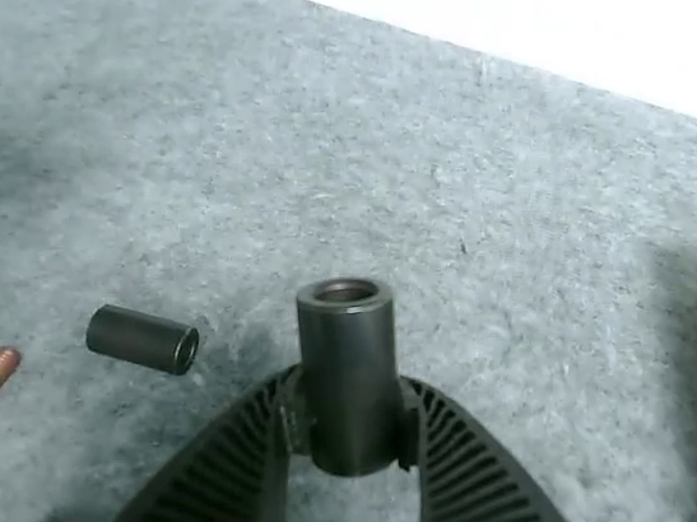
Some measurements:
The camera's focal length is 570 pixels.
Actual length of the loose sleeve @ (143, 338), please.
Roughly 3.7 centimeters.

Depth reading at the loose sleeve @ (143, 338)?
Roughly 19.6 centimeters.

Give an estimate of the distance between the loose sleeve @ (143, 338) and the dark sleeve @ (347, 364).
Roughly 11.6 centimeters.

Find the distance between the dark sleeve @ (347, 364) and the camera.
Roughly 10.8 centimeters.

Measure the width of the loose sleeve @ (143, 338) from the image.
Roughly 1.7 centimeters.

